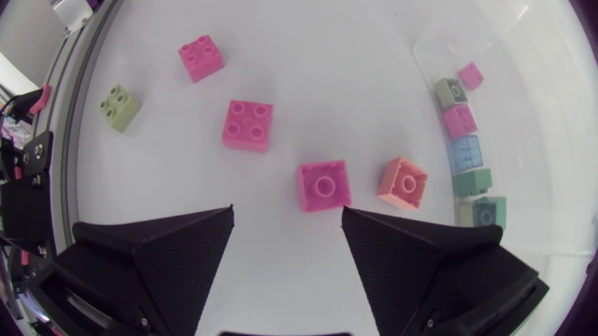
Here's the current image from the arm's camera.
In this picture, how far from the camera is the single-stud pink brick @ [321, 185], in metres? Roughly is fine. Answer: approximately 0.14 metres
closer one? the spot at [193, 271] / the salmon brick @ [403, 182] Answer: the spot at [193, 271]
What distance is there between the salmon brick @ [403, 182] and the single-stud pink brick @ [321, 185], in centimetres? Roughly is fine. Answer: approximately 6 centimetres
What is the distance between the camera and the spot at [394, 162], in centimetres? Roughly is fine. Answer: approximately 15 centimetres
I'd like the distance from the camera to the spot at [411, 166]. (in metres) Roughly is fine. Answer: approximately 0.14 metres
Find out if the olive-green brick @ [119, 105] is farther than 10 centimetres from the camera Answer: yes
